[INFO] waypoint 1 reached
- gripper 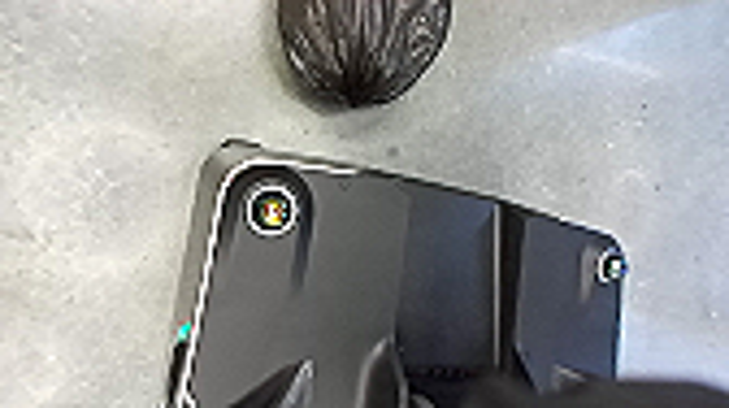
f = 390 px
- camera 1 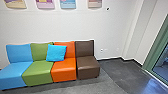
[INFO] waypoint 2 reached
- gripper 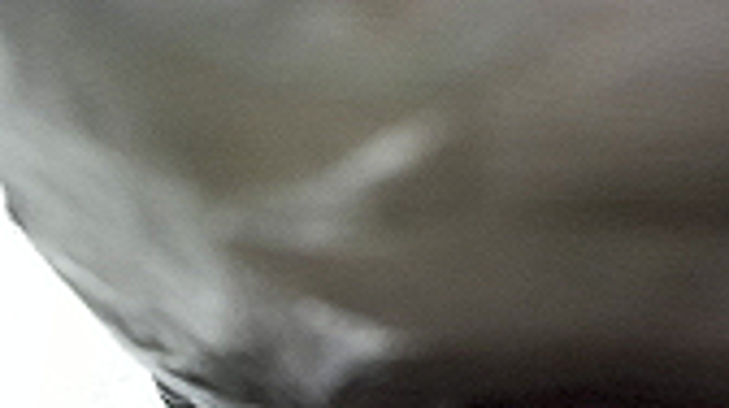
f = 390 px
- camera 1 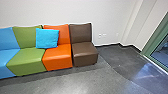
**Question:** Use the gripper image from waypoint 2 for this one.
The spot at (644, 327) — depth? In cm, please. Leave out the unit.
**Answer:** 8.4

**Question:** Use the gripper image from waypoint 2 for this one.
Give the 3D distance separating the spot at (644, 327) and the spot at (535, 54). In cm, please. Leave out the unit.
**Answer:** 6.3

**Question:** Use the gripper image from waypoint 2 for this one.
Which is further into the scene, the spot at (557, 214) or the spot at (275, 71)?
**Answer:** spot at (275, 71)

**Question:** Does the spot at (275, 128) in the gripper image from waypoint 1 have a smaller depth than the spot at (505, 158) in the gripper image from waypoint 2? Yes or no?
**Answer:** No.

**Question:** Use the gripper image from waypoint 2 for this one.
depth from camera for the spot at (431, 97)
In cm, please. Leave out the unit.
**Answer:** 9.9

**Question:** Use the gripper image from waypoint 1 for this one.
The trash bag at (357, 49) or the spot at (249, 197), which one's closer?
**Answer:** spot at (249, 197)

